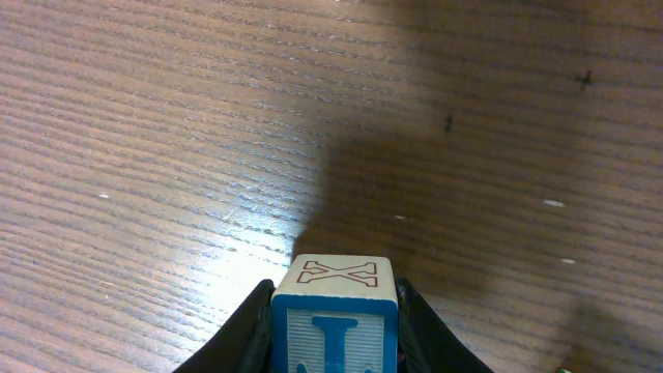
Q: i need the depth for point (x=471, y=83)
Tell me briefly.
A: About 9.8 cm from the camera.
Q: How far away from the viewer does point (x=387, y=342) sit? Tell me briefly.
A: 7.6 cm.
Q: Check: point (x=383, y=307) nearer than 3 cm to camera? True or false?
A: false
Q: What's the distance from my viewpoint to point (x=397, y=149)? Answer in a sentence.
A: Point (x=397, y=149) sits about 10.2 cm away.
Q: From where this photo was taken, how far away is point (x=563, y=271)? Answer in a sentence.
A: It's about 9.9 cm away.
